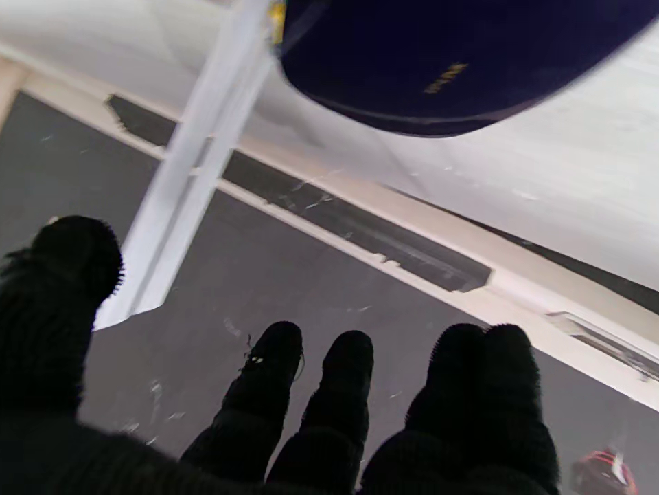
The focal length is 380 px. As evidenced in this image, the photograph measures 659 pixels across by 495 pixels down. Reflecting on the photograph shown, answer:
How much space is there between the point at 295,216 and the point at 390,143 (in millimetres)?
196

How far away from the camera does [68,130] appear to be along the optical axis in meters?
0.533

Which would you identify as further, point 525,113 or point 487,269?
point 487,269

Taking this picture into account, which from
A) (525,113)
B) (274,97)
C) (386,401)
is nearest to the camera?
(525,113)

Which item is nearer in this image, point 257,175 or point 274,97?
point 274,97

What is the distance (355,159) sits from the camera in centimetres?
38.2

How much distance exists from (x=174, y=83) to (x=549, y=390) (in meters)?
0.534

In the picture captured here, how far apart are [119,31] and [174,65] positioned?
0.052m

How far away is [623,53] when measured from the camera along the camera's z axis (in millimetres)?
174

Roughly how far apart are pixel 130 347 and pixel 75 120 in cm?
35.7

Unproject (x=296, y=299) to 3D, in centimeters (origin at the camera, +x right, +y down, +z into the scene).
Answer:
(-4.3, 6.5, 47.0)

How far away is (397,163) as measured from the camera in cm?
35.4

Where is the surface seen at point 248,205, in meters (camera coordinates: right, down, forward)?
(-0.110, -0.057, 0.494)

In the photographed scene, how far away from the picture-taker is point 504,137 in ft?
0.848

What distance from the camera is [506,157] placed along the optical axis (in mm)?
279

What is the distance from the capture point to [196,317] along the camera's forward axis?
0.472 m

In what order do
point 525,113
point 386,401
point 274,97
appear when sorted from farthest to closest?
point 386,401
point 274,97
point 525,113

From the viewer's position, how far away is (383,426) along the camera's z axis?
44.2 centimetres

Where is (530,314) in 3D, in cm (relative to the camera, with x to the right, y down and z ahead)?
(22.9, 7.7, 46.1)

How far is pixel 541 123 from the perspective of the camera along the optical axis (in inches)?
9.13

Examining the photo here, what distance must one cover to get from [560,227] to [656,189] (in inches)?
3.94

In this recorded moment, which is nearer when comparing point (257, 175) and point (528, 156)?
point (528, 156)

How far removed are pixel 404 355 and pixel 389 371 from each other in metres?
0.026
